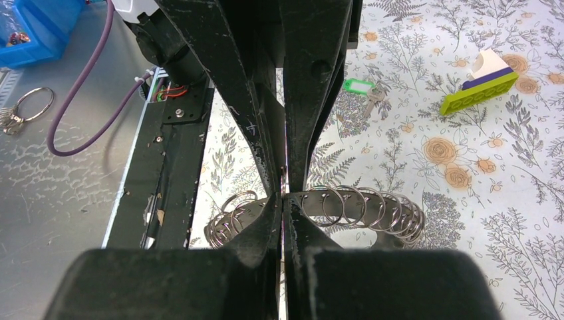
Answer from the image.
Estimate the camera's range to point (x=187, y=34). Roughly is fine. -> 4 in.
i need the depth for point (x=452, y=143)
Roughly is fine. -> 15 in.
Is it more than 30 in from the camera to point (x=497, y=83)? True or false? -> False.
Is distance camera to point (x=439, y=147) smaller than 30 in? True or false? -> True.
